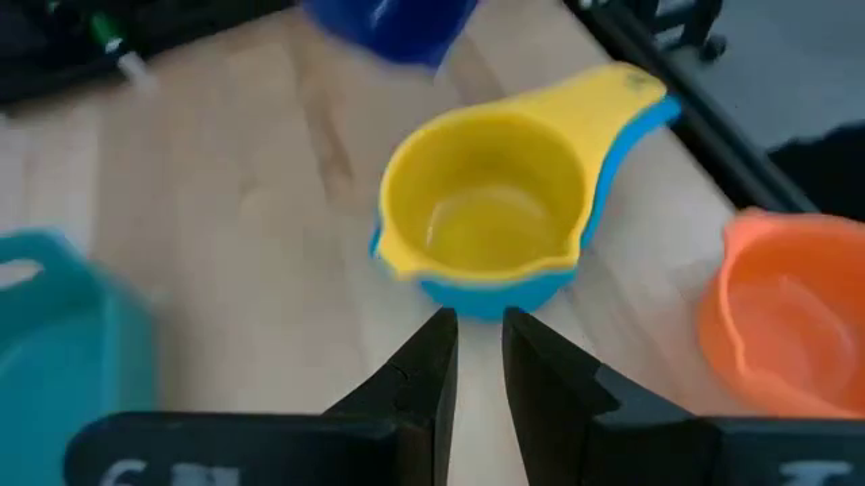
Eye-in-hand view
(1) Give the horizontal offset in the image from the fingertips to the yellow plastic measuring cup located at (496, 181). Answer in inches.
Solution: 0.7 in to the right, more or less.
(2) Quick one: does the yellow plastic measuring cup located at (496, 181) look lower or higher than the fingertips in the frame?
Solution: In the frame, the yellow plastic measuring cup located at (496, 181) appears higher than the fingertips.
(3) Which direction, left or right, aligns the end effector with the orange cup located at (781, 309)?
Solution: From what I can see, right.
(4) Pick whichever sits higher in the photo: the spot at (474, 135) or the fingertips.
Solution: The spot at (474, 135) is higher in the photo.
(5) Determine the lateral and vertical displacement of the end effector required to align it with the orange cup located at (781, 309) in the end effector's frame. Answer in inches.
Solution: Go 5.2 in to the right and 1.2 in down.
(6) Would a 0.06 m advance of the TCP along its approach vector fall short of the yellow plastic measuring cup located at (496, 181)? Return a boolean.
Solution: True
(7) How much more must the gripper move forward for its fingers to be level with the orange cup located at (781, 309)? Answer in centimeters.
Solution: 6.3 cm along the approach axis.
